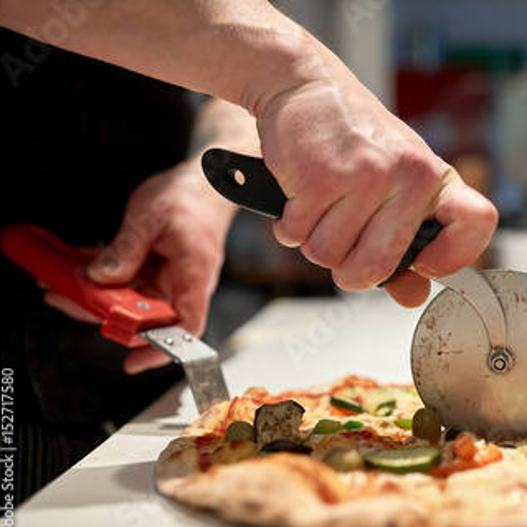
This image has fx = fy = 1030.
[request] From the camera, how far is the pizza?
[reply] ~49.0 cm
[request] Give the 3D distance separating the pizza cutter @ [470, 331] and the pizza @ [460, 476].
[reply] ~10.8 cm
